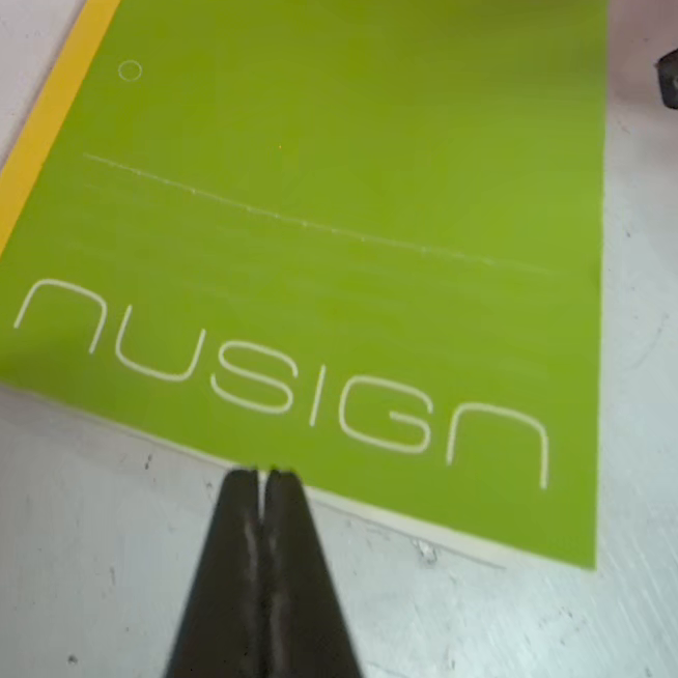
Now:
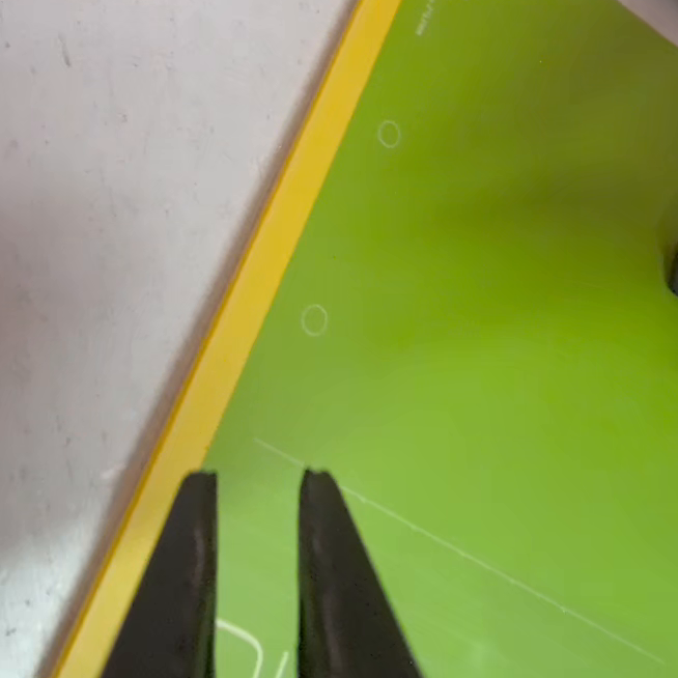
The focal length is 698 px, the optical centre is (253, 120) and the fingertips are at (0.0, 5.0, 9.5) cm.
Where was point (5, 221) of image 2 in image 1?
out of view
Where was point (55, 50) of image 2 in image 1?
out of view
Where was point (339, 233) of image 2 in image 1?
[150, 13]
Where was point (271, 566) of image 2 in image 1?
[111, 243]
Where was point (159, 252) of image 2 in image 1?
[1, 49]
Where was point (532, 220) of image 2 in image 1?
out of view
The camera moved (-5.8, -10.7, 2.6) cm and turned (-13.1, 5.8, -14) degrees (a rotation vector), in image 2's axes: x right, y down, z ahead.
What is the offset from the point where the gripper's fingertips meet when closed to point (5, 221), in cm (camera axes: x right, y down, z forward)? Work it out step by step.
Same point in image 1: out of view, so can't triangulate
Depth ≈ 14.0 cm
Right of the camera = (x − centre x) × depth ÷ focal length = (5 − 253) × 14.0 ÷ 698 = -5.0 cm
Down from the camera = (y − centre y) × depth ÷ focal length = (221 − 120) × 14.0 ÷ 698 = 2.0 cm
Offset = (right, down, depth) − fingertips = (-5.0, 2.0, 14.0) − (0.0, 5.0, 9.5) = (-5.0, -3.0, 4.5) cm
Between the fingers? no
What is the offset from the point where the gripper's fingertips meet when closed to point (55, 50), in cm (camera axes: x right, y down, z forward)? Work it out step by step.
Same point in image 1: out of view, so can't triangulate
Depth ≈ 14.9 cm
Right of the camera = (x − centre x) × depth ÷ focal length = (55 − 253) × 14.9 ÷ 698 = -4.2 cm
Down from the camera = (y − centre y) × depth ÷ focal length = (50 − 120) × 14.9 ÷ 698 = -1.5 cm
Offset = (right, down, depth) − fingertips = (-4.2, -1.5, 14.9) − (0.0, 5.0, 9.5) = (-4.2, -6.5, 5.4) cm
Between the fingers? no
